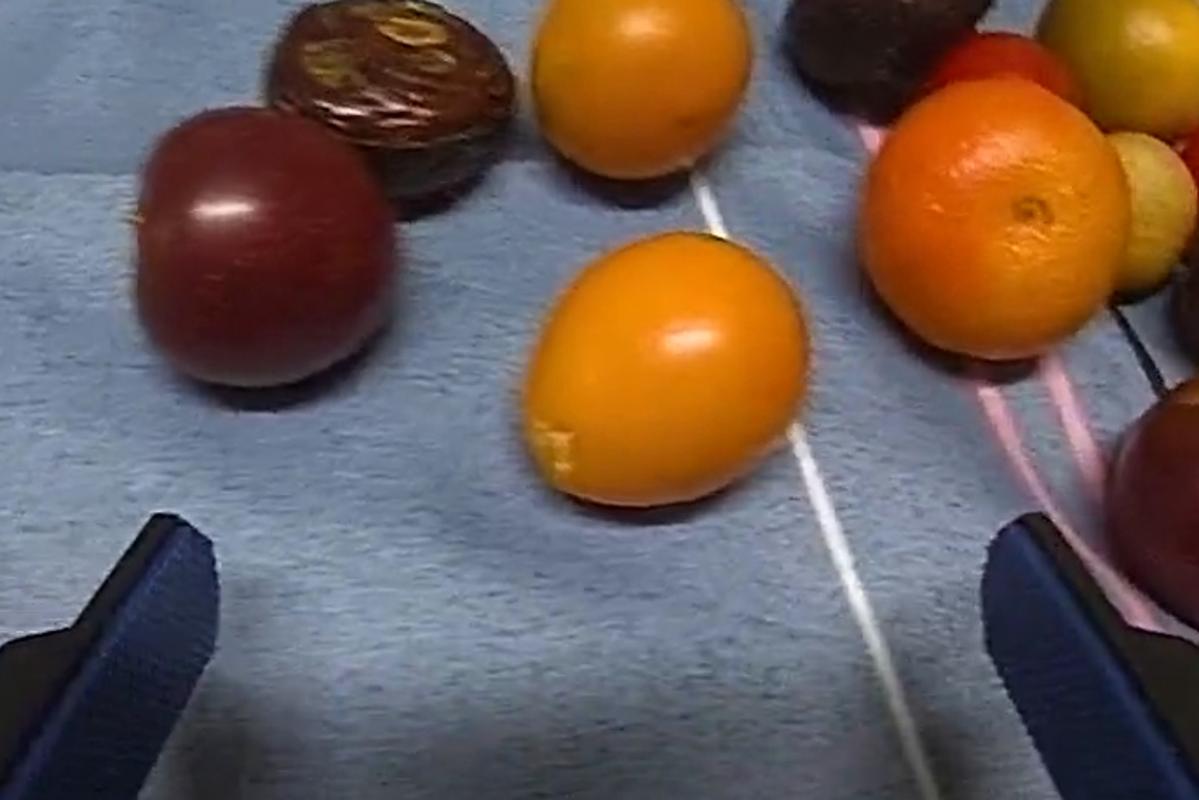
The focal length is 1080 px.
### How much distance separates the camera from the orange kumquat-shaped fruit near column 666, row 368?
5.1 inches

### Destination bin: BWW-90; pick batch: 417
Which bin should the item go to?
Bin BWW-90

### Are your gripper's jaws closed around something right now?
No

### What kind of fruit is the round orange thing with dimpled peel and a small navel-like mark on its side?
Mandarin

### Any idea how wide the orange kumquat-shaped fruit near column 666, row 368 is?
1.4 inches

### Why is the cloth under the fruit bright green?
The cloth isn't green; it's blue.

